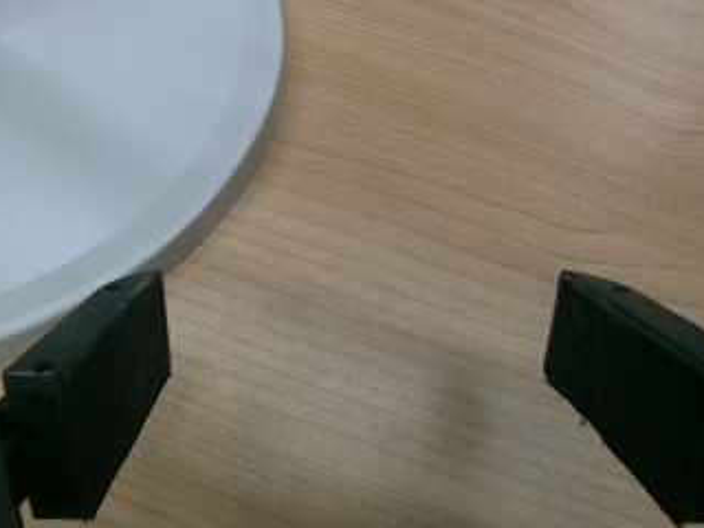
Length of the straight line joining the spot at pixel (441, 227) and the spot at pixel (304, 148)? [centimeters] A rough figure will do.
About 4 cm.
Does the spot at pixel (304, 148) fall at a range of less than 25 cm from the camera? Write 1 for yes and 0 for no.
1
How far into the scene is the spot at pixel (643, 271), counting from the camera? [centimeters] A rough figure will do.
Approximately 13 cm.
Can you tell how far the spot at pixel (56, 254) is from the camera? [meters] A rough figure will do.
0.11 m.
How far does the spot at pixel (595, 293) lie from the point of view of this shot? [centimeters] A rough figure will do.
Somewhere near 8 cm.
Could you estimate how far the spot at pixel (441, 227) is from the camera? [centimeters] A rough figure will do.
Depth: 13 cm.
